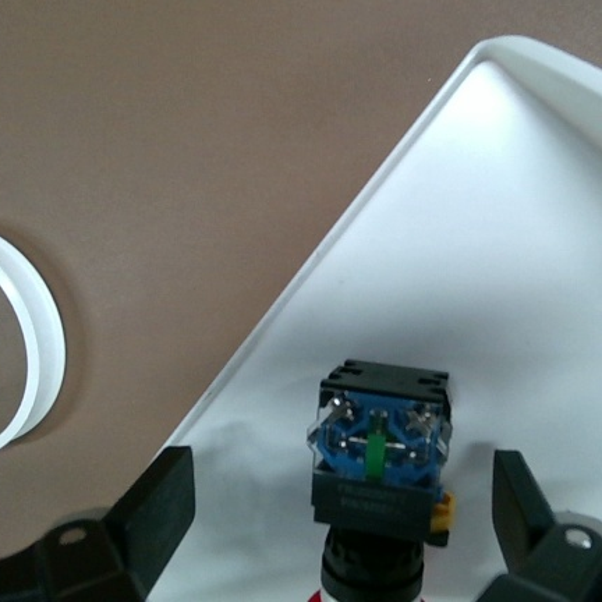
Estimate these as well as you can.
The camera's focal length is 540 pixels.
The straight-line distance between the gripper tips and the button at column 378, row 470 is 2.6 cm.
